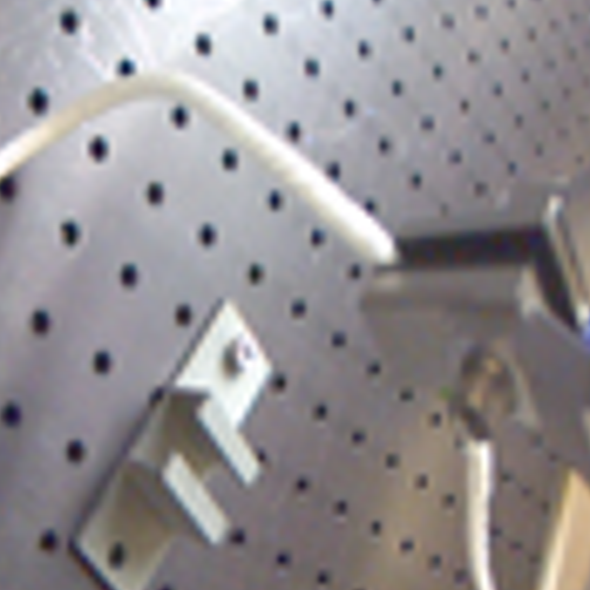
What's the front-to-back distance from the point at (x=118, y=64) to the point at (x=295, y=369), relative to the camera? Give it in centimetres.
~4.4 cm.
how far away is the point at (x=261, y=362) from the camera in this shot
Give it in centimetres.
~27.6 cm.
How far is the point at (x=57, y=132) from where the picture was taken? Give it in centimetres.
~19.8 cm.
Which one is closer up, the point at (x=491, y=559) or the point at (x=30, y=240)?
The point at (x=30, y=240).
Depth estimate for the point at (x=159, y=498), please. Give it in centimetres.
~23.6 cm.
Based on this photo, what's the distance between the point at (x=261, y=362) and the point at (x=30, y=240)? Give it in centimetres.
~9.7 cm.
